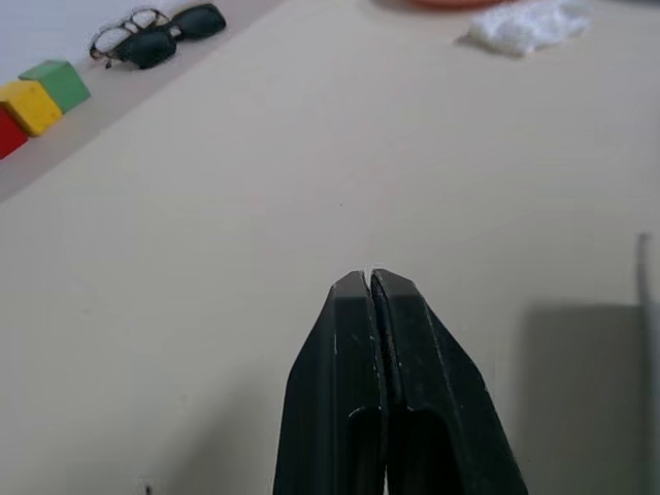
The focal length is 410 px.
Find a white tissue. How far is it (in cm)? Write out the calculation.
Location: (521, 28)
Endpoints: (469, 31), (588, 24)
Size in the image = √((588 − 469)² + (31 − 24)²) = 119 px
Physical size ≈ 9.7 cm
Depth = focal length × physical size / size in the image = 410 × 9.7 / 119 = 33.4 cm
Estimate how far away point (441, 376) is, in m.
0.06
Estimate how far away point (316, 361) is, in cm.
6.6
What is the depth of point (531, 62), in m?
0.32
